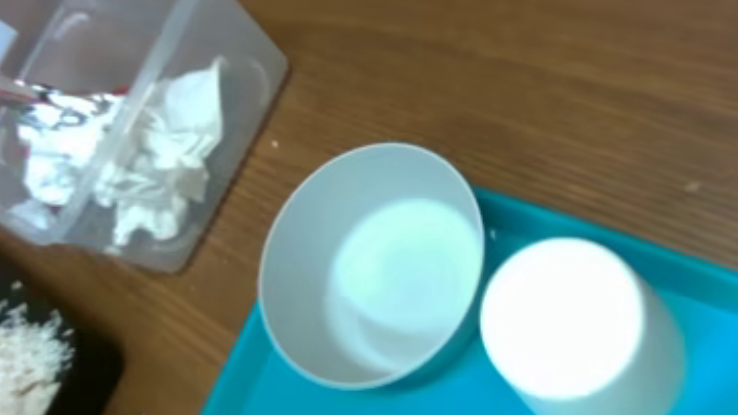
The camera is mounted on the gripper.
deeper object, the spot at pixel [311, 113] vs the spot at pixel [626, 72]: spot at pixel [311, 113]
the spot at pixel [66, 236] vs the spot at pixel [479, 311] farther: spot at pixel [66, 236]
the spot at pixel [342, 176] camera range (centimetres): 34.9
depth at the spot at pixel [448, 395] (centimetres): 31.4
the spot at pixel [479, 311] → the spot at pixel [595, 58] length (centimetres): 15.1
